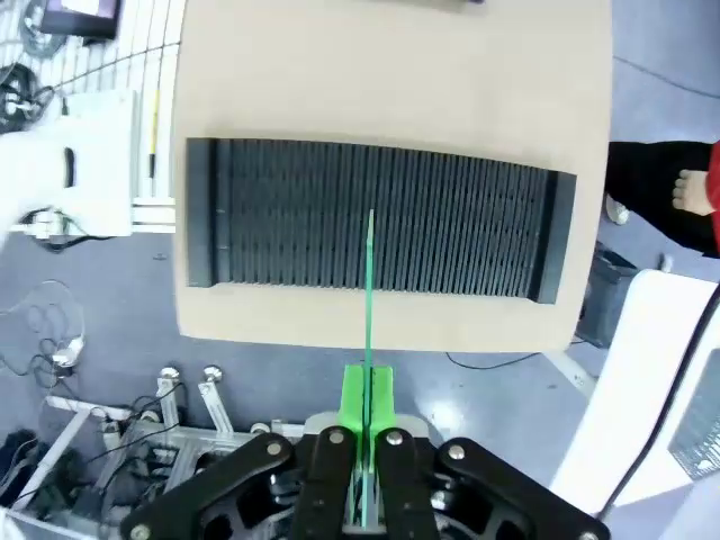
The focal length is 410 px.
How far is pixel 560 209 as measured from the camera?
18.63 inches

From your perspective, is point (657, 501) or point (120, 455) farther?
point (657, 501)

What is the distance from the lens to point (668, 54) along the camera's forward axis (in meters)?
1.25

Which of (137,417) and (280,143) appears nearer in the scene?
(280,143)

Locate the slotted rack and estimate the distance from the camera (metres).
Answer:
(383, 219), 0.484 metres

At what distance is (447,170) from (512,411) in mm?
1579

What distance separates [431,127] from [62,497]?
7.734ft

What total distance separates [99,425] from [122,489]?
364 millimetres

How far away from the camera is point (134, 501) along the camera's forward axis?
1.41 metres

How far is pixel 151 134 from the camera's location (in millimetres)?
564

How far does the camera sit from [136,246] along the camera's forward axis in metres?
1.37

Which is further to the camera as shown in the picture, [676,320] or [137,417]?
[137,417]

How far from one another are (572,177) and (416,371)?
49.74 inches

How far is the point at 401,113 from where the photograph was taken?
0.47 m

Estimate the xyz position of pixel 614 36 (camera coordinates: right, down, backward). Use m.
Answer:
(1.078, -1.033, -1.221)

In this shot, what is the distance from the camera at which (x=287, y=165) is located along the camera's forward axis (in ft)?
1.50

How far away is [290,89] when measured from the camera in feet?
1.47

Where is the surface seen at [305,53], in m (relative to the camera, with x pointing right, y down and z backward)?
(-0.065, -0.278, -0.435)
